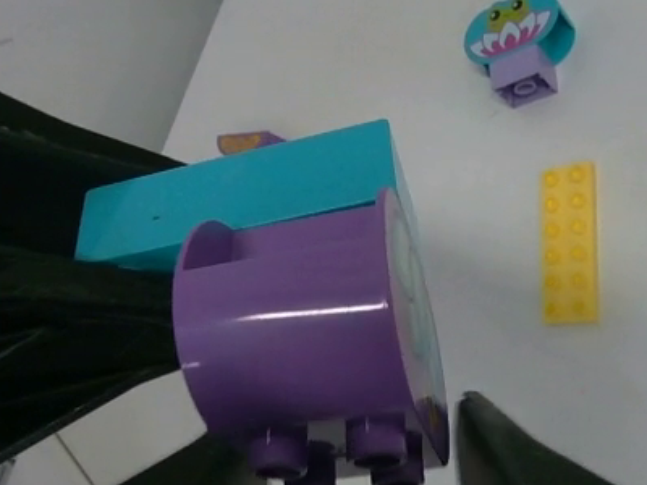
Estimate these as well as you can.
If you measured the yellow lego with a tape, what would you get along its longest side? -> Around 9.6 centimetres
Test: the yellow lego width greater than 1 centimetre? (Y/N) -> Y
